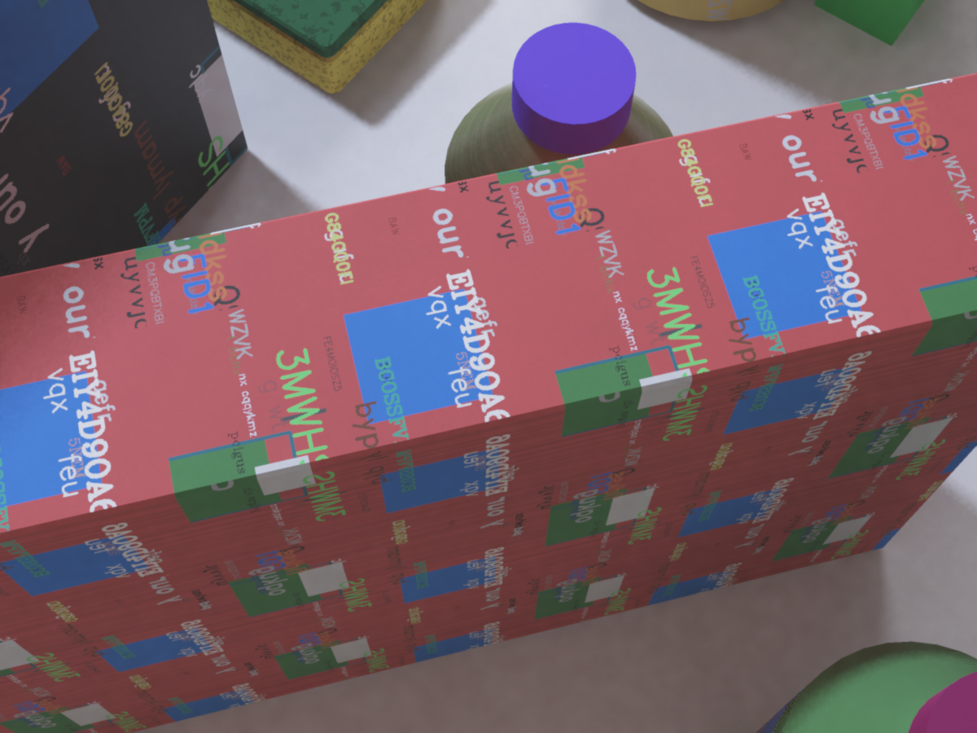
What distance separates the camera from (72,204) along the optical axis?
0.421m

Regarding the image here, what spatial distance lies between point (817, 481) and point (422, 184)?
0.663 ft

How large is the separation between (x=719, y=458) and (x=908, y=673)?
60 mm

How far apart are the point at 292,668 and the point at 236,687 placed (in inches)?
0.73

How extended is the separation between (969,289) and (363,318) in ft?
0.388

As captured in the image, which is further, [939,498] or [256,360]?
[939,498]

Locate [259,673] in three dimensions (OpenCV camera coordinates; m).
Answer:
(-0.064, 0.086, 0.383)

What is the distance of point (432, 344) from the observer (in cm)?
26.3

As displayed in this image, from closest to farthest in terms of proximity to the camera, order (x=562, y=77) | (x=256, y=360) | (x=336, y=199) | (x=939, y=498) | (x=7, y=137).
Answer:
(x=256, y=360) → (x=562, y=77) → (x=7, y=137) → (x=939, y=498) → (x=336, y=199)

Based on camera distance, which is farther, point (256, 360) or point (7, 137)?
point (7, 137)

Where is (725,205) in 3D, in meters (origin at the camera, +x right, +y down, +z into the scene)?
(0.048, -0.032, 0.276)

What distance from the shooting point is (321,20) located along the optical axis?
19.05 inches

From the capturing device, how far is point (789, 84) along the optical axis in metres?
0.508

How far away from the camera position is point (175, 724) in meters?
0.411

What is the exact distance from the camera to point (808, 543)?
15.91 inches

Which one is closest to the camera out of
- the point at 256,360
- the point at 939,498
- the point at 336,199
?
the point at 256,360

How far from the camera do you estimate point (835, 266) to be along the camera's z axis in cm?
27.0

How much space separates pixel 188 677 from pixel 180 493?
13.4 cm

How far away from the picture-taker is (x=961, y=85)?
28.8 cm

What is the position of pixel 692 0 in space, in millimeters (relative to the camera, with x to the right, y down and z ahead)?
(75, -134, 503)

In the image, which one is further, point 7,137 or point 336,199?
point 336,199

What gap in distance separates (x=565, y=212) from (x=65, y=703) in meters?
0.194

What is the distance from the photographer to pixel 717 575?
41.2 centimetres
